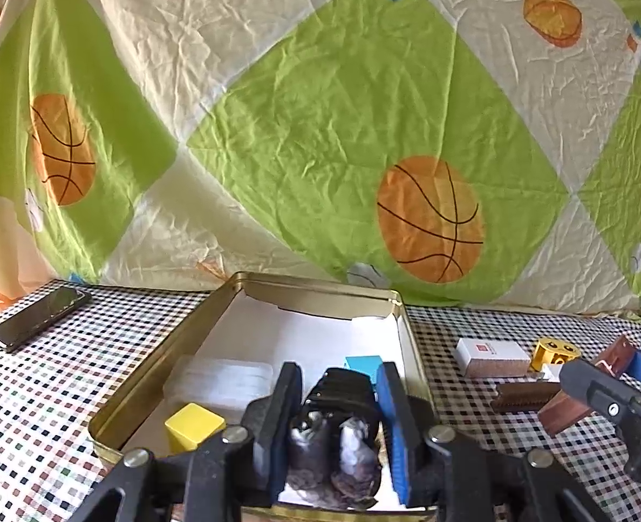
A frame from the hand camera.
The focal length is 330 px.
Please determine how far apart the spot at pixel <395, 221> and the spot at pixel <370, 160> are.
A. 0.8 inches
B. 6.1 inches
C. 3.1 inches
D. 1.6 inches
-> C. 3.1 inches
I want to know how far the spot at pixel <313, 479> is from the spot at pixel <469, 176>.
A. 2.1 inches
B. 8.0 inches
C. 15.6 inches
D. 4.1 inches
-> C. 15.6 inches
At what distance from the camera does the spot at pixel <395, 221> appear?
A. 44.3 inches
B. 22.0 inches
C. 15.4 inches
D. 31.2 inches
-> C. 15.4 inches
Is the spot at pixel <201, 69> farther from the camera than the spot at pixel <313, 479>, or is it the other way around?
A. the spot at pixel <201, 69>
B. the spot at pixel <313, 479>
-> A. the spot at pixel <201, 69>
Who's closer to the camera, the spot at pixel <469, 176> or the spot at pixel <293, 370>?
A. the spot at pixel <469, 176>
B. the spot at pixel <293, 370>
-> B. the spot at pixel <293, 370>
